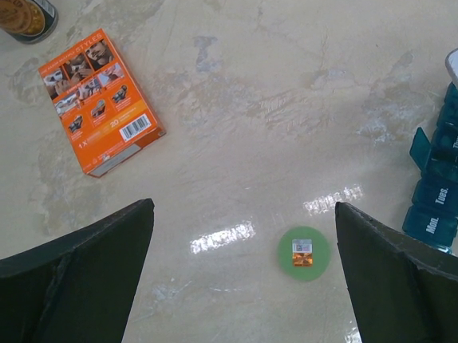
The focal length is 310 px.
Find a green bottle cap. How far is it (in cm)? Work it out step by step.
Pixel: (304, 249)
Edges: (304, 226), (304, 280)
Apparent size = 280 - 226 = 54 px
Real size ~ 4.9 cm
Distance from the camera = focal length * real size / apparent size = 310 * 4.9 / 54 = 28.1 cm
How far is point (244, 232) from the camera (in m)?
0.321
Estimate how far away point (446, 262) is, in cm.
7.8
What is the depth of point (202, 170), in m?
0.349
